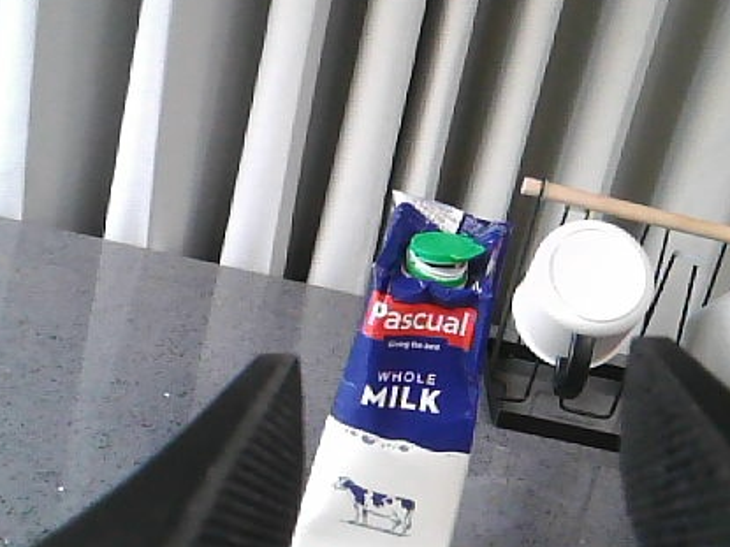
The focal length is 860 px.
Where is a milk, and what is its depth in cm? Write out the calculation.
Pixel: (400, 438)
Edges: (334, 400), (473, 438)
Apparent size = sqrt((473 - 334)**2 + (438 - 400)**2) = 144 px
True size ~ 6.6 cm
Depth = focal length * true size / apparent size = 860 * 6.6 / 144 = 39.4 cm
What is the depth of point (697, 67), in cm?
81.7
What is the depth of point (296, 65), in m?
0.767
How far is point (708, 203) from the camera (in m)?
0.824
